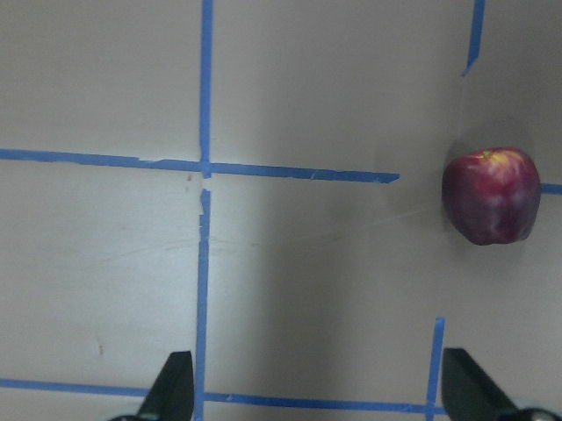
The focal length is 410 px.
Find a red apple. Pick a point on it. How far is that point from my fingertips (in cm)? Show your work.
Where the fingertips would meet: at (314, 358), depth ≈ 16.0 cm
Red apple: at (490, 188), depth ≈ 32.7 cm
Ahead = object depth - fingertip depth = 32.7 - 16.0 = 16.7 cm
Right of the fingertips ≈ 15.4 cm
Down from the fingertips ≈ -7.7 cm
Straight-line distance = sqrt(ahead^2 + right^2 + down^2) = sqrt(16.7^2 + 15.4^2 + (-7.7)^2) = 24.0 cm
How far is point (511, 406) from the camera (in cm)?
11.3
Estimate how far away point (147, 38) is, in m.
0.372
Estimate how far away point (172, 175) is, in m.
0.391
